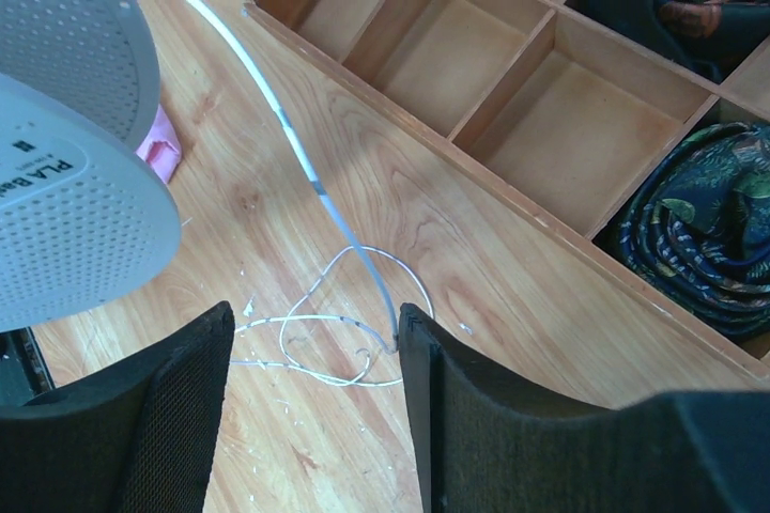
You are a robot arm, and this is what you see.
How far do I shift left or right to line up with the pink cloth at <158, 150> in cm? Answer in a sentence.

Relative to the jaws, the side-to-side position of the pink cloth at <158, 150> is 13.9 cm to the left.

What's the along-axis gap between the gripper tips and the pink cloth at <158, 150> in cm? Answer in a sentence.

Ignoring sideways offset, the pink cloth at <158, 150> is ahead of the fingertips along the approach axis by 22.4 cm.

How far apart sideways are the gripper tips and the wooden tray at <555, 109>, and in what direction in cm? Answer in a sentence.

Seen from the wrist camera, the wooden tray at <555, 109> is offset from the fingertips by 13.3 cm to the right.

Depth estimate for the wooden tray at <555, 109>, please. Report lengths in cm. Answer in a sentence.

The estimated depth of the wooden tray at <555, 109> from the camera is 26.6 cm.

